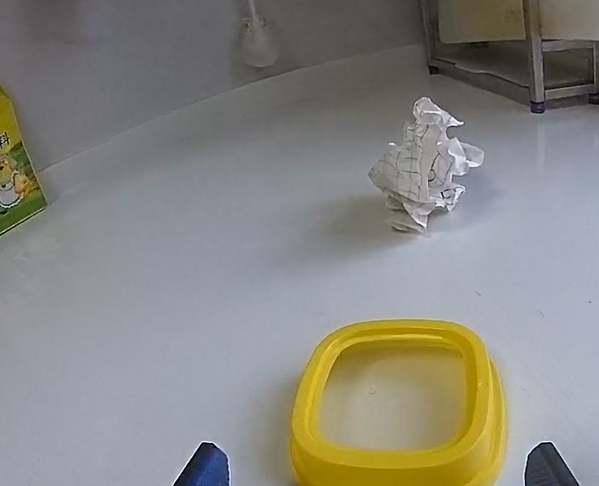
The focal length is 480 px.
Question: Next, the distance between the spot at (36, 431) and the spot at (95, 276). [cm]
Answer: 13.5 cm

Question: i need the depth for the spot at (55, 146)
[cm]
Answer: 52.3 cm

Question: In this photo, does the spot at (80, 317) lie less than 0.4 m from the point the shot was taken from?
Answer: Yes

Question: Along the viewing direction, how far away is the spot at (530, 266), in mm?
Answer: 203 mm

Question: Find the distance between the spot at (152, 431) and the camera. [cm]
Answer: 17.8 cm

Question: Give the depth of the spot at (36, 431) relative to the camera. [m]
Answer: 0.197 m

